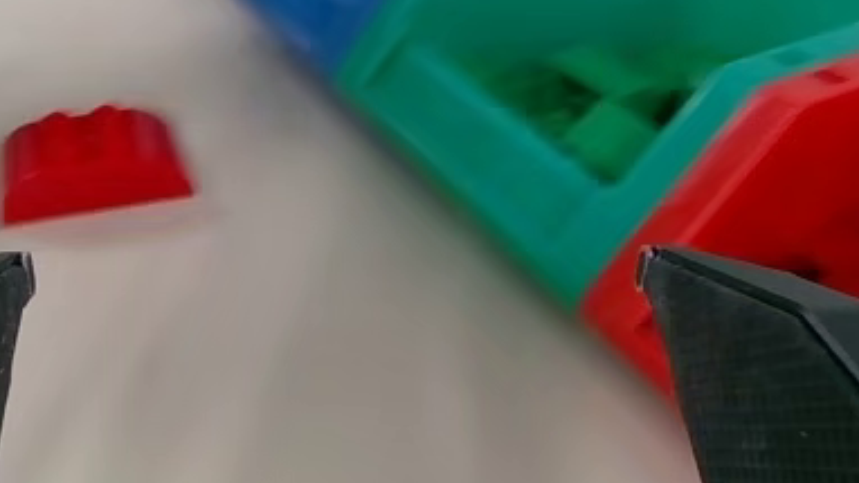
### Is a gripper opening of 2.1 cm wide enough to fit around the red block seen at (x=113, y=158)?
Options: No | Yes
No

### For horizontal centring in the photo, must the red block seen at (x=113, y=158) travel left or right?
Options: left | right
right

